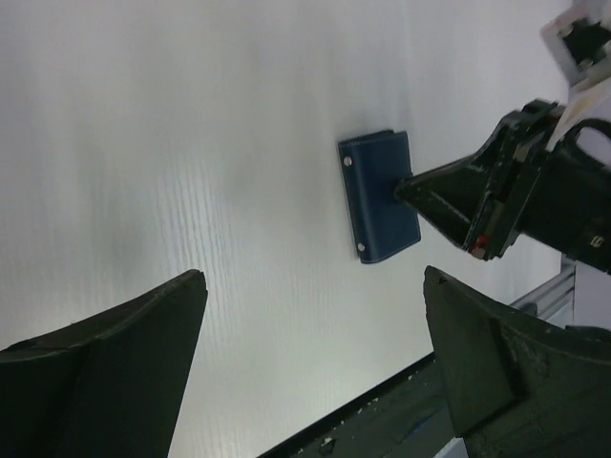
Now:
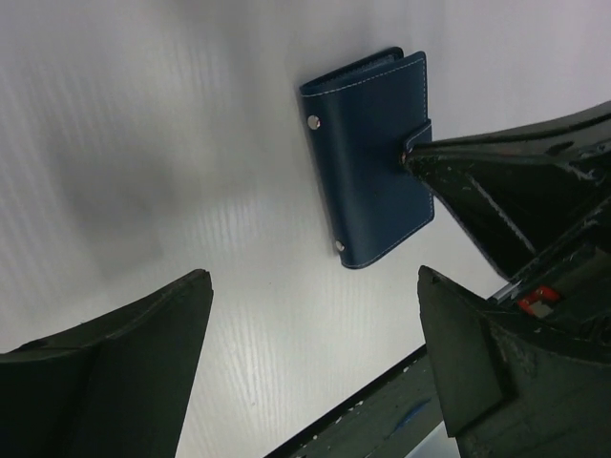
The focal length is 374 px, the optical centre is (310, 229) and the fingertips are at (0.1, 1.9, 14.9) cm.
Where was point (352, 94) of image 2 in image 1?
[366, 148]
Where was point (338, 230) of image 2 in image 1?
[360, 235]
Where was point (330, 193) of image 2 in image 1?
[354, 209]
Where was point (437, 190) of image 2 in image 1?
[414, 206]
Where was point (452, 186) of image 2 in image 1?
[422, 201]
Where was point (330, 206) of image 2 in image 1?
[354, 220]
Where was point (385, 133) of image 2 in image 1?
[385, 175]
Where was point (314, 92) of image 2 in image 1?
[345, 143]
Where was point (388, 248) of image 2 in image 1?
[392, 252]
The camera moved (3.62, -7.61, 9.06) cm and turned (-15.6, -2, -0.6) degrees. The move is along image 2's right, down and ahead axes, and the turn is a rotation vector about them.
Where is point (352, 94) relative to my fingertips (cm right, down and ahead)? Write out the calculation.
Same point in image 1: (366, 148)
Lens distortion: small
Without the rotation = (366, 148) rotated by (15.6, 2, 0.6) degrees = (388, 31)
Shift in y = 31 - 94 = -63 px
Pixels from centre = 31 - 229 = -198 px
Depth = (focal length * move down - pixels from centre * move ahead) / shift = (374 * (-7.61) - (-198) * 9.06) / (-63) = (-2846.14 - (-1793.88)) / (-63) = -1052.26 / (-63) = 16.7 cm
Right of the camera = (x - centre x) * depth / focal length = (352 - 310) * 16.7 / 374 = 1.9 cm
Down from the camera = (y - centre y) * depth / focal length = (94 - 229) * 16.7 / 374 = -6.0 cm
From the fingertips = (right, down, depth) - fingertips = (1.9, -6.0, 16.7) - (0.1, 1.9, 14.9) = (1.8, -7.9, 1.8) cm
Would the fingertips close on that exact spot? no
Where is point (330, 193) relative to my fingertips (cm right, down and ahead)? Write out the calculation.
Same point in image 1: (354, 209)
Lens distortion: small
Without the rotation = (354, 209) rotated by (15.6, 2, 0.6) degrees = (371, 103)
Shift in y = 103 - 193 = -90 px
Pixels from centre = 103 - 229 = -126 px
Depth = (focal length * move down - pixels from centre * move ahead) / shift = (374 * (-7.61) - (-126) * 9.06) / (-90) = (-2846.14 - (-1141.56)) / (-90) = -1704.58 / (-90) = 18.9 cm
Right of the camera = (x - centre x) * depth / focal length = (330 - 310) * 18.9 / 374 = 1.0 cm
Down from the camera = (y - centre y) * depth / focal length = (193 - 229) * 18.9 / 374 = -1.8 cm
From the fingertips = (right, down, depth) - fingertips = (1.0, -1.8, 18.9) - (0.1, 1.9, 14.9) = (0.9, -3.7, 4.0) cm
Would the fingertips close on that exact spot? no
